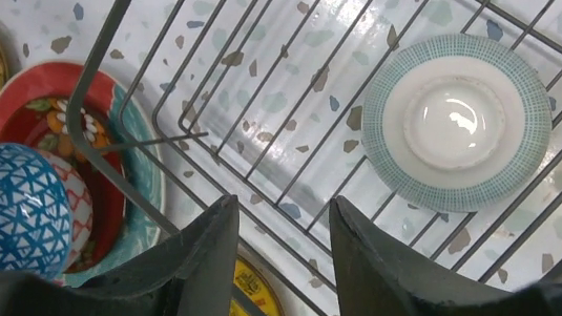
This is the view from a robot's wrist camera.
The patterned bowl at (458, 123): how far in front of the fingers, along the direction the hand points (centimeters)? Reply in plain English. In the gripper's forward direction, the gap from the tips to the patterned bowl at (458, 123) measures 6.4 cm.
What is the projected distance from the fingertips to the blue-patterned bowl at (17, 212) along the approach direction (centimeters)? Reply in plain English. Measured along the approach axis, the fingertips are short of the blue-patterned bowl at (17, 212) by 11.2 cm.
Do you need to move left to be aligned with the patterned bowl at (458, 123)? no
